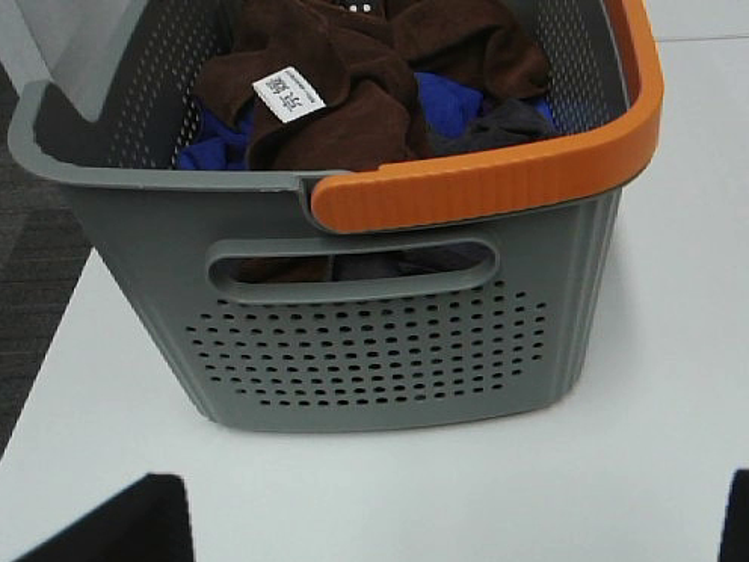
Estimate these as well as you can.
1. Is the dark brown towel near (x=363, y=68) still farther away than 70 centimetres along the line the tool tip is pointing? Answer in JSON.
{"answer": false}
2. By how much, and which way, is the dark brown towel near (x=363, y=68) off to the side of the gripper? Answer in centimeters. Answer in JSON. Use signs: + is left.
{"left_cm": 4.9}
3. Compute the up-down displacement of the dark brown towel near (x=363, y=68) from the gripper's pointing axis in the gripper's own frame. Answer in centimeters. Answer in JSON. Use signs: + is down.
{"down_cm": -6.0}
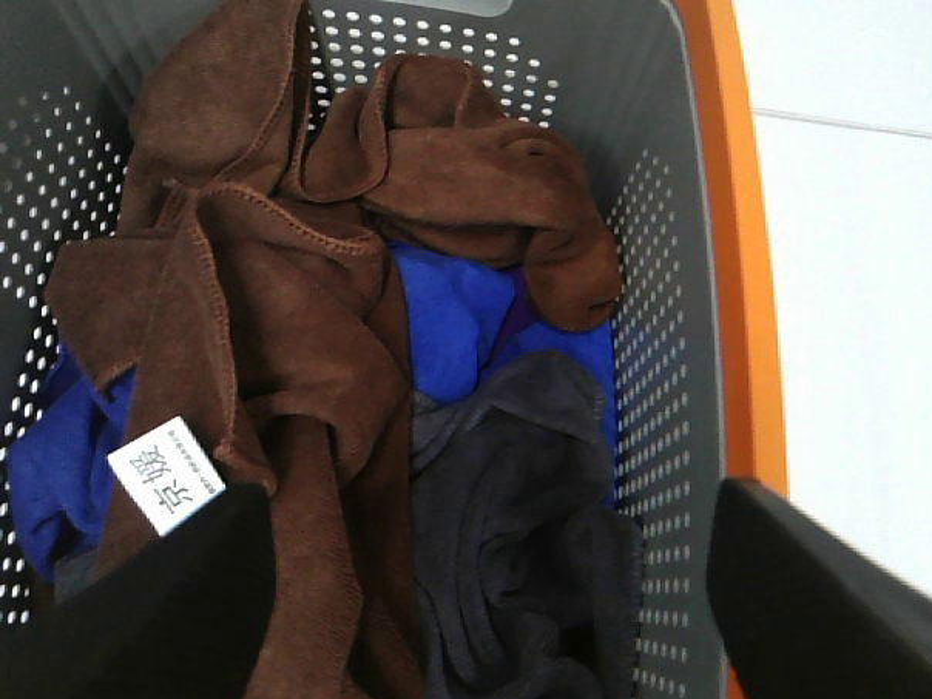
4. Is the dark brown towel near (x=278, y=278) still farther away than 30 centimetres along the line the tool tip is pointing? Answer in JSON.
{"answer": false}
5. By how much, and which way, is the dark brown towel near (x=278, y=278) off to the side of the gripper? Answer in centimeters. Answer in JSON. Positive means left.
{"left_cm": 7.7}
